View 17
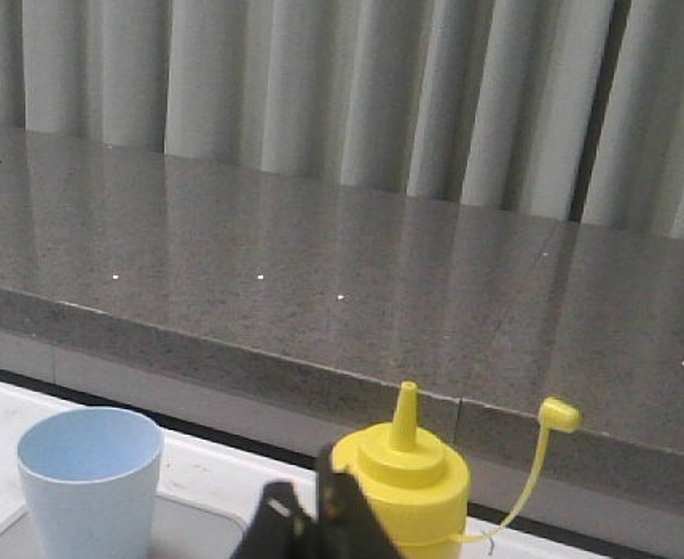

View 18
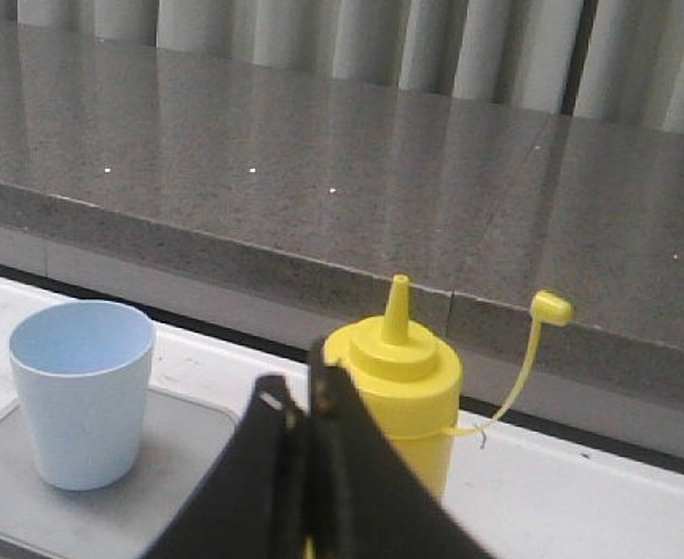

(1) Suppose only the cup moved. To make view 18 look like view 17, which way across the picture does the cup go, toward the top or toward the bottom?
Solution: Toward the bottom.
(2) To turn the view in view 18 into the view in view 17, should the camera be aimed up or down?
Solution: Up.
